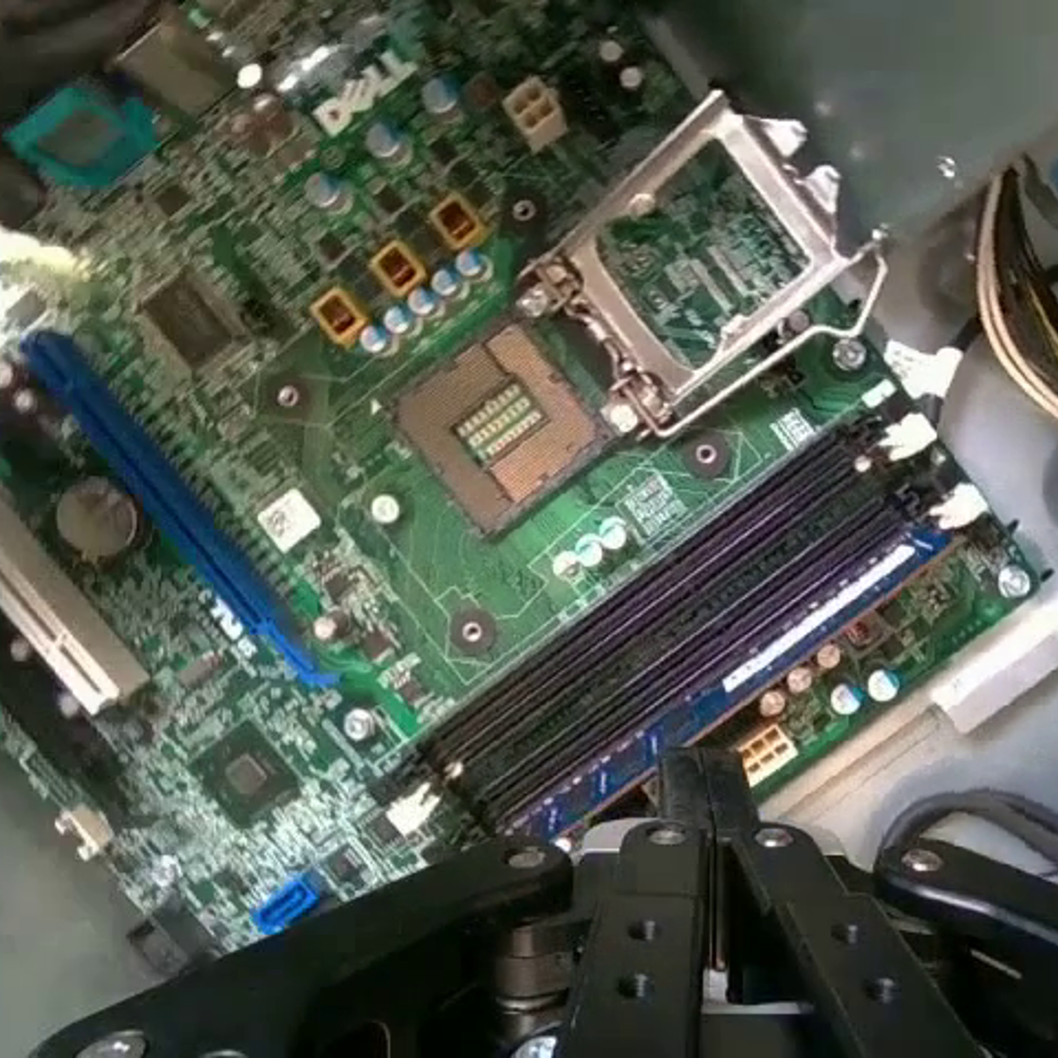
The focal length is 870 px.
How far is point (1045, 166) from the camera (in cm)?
22.2
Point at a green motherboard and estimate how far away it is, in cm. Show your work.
Pixel: (287, 292)
Edges: (121, 636), (665, 65)
Size in the image = √((665 - 121)² + (636 - 65)²) = 789 px
Physical size ≈ 20.1 cm
Distance = focal length · physical size / size in the image = 870 · 20.1 / 789 = 22.2 cm
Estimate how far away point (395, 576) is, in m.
0.224
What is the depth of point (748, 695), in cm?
19.6
